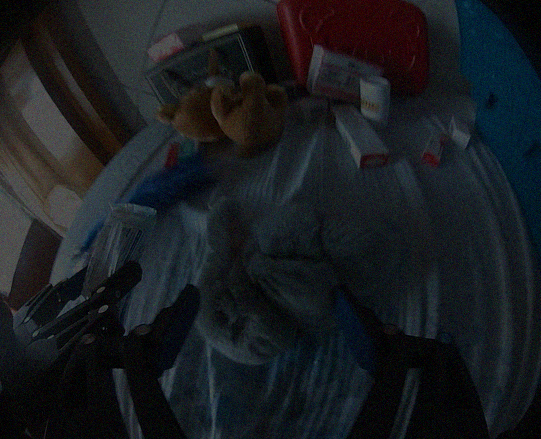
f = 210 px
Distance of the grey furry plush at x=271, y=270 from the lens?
12.4 cm
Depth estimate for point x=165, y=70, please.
31.8 cm
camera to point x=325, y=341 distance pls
14.2 cm
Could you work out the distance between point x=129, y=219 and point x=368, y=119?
32.4 cm
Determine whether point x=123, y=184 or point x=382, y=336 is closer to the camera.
point x=382, y=336
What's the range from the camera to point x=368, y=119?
24.8 cm
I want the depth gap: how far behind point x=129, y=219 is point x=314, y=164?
8.7 cm
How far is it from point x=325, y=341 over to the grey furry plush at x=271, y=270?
7.9 cm
